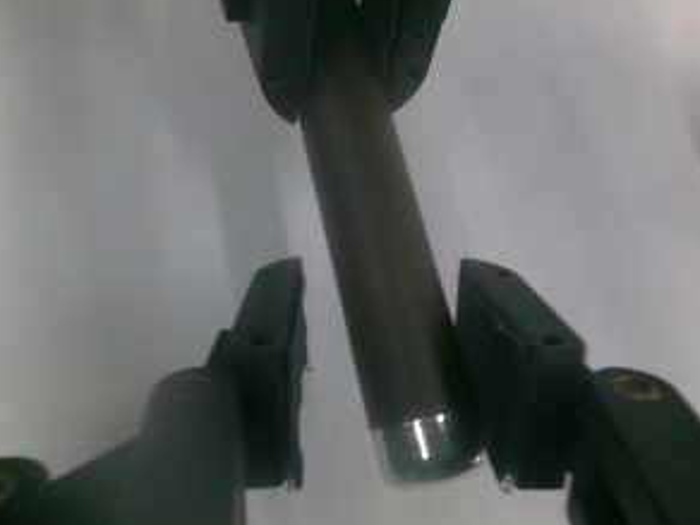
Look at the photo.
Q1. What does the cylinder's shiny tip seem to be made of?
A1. Polished metal

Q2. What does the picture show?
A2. A dark cylindrical rod with a shiny tip is held by a black gripper at the top, while another gripper's open jaws sit on either side of its lower end, against a plain pale background.

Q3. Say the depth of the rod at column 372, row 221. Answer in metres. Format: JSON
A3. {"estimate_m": 0.098}

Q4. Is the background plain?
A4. Yes, it is a plain pale surface.

